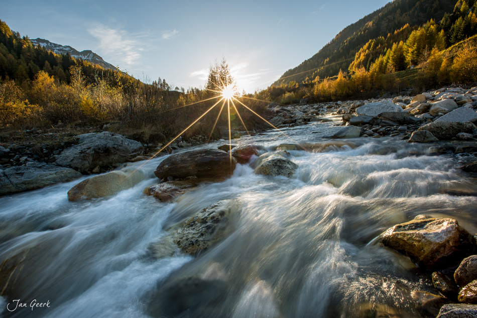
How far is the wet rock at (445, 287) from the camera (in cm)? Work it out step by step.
Edge pixels: (431, 274), (457, 295)
Real span ≈ 25.0 cm
Span in the image = √((457 − 431)² + (295 − 274)²) = 33 px
Focal length ≈ 180 px
Distance from the camera = focal length × real span ÷ span in the image = 180 × 25.0 ÷ 33 = 136.4 cm
